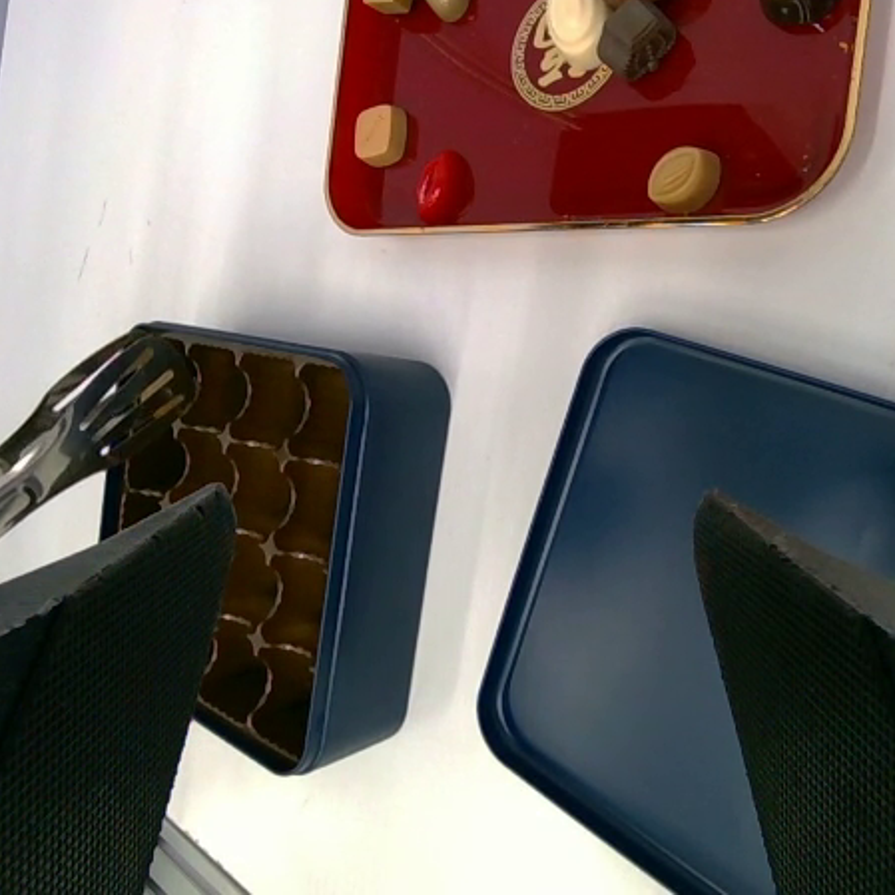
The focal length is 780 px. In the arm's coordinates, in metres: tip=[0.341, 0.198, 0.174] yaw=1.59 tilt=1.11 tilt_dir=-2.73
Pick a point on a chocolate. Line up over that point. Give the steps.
Chocolate: at (638, 36)
Spot straight below the gripper: (740, 503)
Offset right in the picture ≈ -0.021 m
Offset up in the picture ≈ 0.168 m
Picture right, in the arm's axes = (cos(yaw), sin(yaw)) = (cos(1.59), sin(1.59)) = (-0.019, 1.000)
Picture up, in the arm's axes = (-sin(yaw), cos(yaw)) = (-1.000, -0.019)
Move = offset right · picture right + offset up · picture up = -0.021 · (-0.019, 1.000) + 0.168 · (-1.000, -0.019) = (-0.168, -0.024) m
Goal = tip + move = (0.341, 0.198) + (-0.168, -0.024) = (0.173, 0.174) m
Length of the move = √((-0.168)² + (-0.024)²) = 0.170 m
Lined up before the move (within 0.02 m)? 0.170 ≥ 0.02, so no
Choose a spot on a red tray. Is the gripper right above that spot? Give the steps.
Red tray: at (758, 92)
Spot straight below the gripper: (740, 503)
Offset right in the picture ≈ 0.014 m
Offset up in the picture ≈ 0.145 m
Picture right, in the arm's axes = (cos(yaw), sin(yaw)) = (cos(1.59), sin(1.59)) = (-0.019, 1.000)
Picture up, in the arm's axes = (-sin(yaw), cos(yaw)) = (-1.000, -0.019)
Move = offset right · picture right + offset up · picture up = 0.014 · (-0.019, 1.000) + 0.145 · (-1.000, -0.019) = (-0.145, 0.011) m
Goal = tip + move = (0.341, 0.198) + (-0.145, 0.011) = (0.196, 0.209) m
Length of the move = √((-0.145)² + 0.011²) = 0.145 m
Lined up (within 0.02 m)? 0.145 ≥ 0.02, so no
